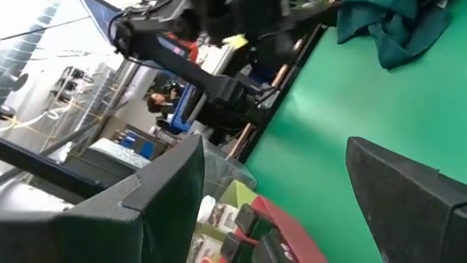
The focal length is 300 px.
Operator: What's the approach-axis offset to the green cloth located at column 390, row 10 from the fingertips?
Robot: 0.344 m
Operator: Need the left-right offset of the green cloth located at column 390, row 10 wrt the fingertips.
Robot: right by 0.189 m
